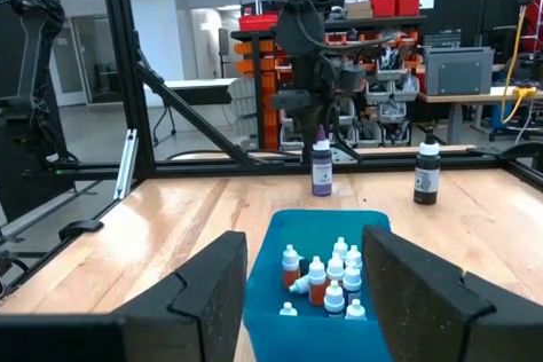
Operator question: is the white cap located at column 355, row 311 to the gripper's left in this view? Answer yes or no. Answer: no
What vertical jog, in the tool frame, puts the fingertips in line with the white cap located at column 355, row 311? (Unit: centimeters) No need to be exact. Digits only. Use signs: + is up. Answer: -18
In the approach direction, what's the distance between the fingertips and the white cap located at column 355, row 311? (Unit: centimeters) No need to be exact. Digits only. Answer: 18
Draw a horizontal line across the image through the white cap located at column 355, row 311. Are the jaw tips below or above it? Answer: above
